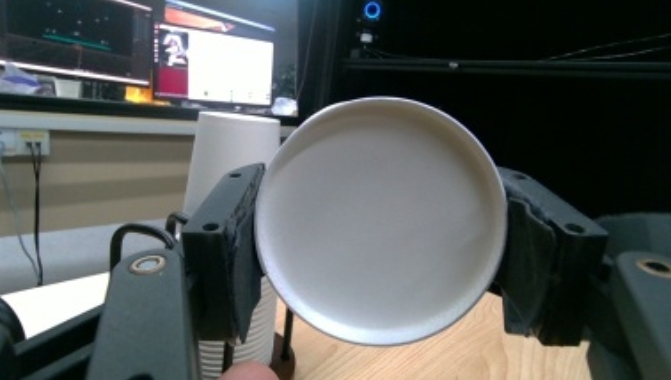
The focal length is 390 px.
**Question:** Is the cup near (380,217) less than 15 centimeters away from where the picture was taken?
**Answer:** yes

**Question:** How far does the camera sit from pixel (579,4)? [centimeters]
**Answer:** The camera is 102.6 centimeters from pixel (579,4).

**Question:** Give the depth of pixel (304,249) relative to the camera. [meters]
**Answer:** I'd say 0.094 meters.

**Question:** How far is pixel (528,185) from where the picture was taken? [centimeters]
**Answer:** Close to 9.4 centimeters.

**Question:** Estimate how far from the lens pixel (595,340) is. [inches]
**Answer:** Close to 2.7 inches.

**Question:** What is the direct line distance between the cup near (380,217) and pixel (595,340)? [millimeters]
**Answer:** I get 48 millimeters.

